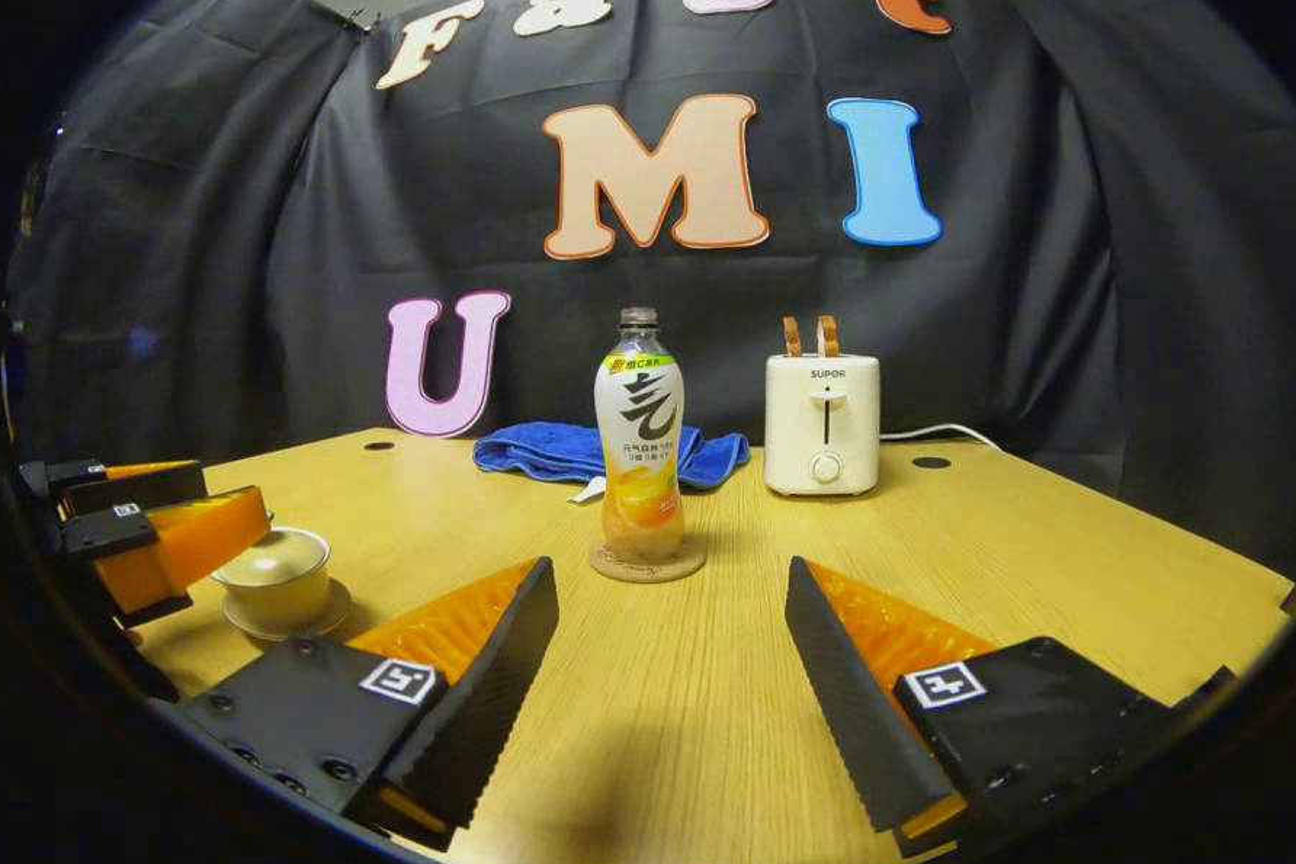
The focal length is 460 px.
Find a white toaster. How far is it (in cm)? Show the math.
Location: (821, 424)
Edge pixels: (764, 424), (878, 424)
Apparent size = 878 - 764 = 114 px
True size ≈ 11.1 cm
Distance from the camera = focal length * true size / apparent size = 460 * 11.1 / 114 = 44.8 cm
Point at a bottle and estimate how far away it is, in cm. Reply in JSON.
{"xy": [641, 445], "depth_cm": 27.8}
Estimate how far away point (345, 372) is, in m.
0.759
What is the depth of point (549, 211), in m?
0.662
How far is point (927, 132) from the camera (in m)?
0.556
